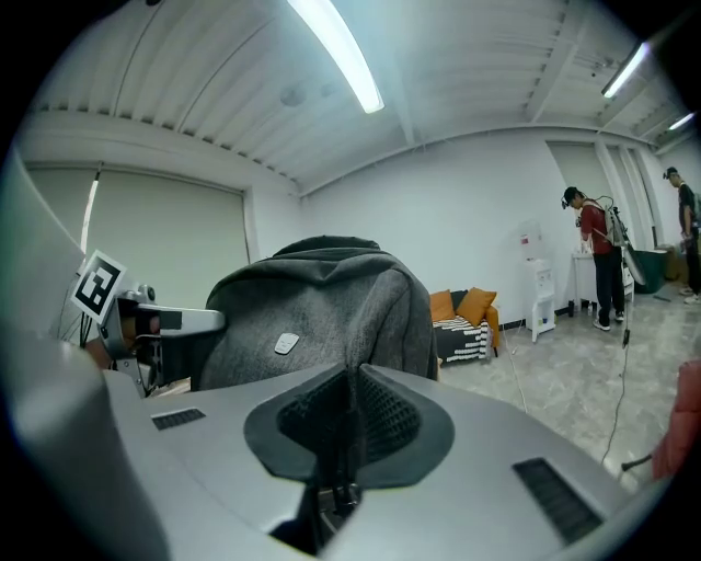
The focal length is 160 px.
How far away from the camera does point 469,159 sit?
7.144 ft

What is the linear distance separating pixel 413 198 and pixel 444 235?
32.81 inches

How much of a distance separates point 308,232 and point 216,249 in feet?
6.343

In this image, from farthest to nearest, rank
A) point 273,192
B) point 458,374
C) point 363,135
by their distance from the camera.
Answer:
point 273,192, point 363,135, point 458,374

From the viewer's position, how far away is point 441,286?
102.22 inches

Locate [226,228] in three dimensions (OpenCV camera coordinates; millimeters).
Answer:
(-1957, -833, 2190)

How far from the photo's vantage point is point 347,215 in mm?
3181

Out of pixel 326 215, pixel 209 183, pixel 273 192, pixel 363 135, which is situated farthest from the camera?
pixel 326 215

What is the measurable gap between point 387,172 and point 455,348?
3130 millimetres

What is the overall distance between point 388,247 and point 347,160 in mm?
1882

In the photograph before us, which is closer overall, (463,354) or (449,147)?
(463,354)

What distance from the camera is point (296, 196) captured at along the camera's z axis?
10.929ft

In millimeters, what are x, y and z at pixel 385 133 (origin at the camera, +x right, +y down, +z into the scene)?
(578, -2540, 2264)

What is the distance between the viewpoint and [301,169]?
9.235 ft

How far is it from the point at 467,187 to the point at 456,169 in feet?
1.303

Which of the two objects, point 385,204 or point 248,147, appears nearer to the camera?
point 248,147

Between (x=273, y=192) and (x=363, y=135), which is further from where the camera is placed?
(x=273, y=192)

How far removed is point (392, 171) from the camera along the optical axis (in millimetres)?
2756

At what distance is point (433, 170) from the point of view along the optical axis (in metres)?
2.471

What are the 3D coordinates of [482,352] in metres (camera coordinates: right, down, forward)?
(1.583, 0.853, 1.615)

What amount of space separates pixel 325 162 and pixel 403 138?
150.4 centimetres

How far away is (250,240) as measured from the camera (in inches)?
95.72

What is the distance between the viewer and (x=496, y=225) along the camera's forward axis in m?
2.138
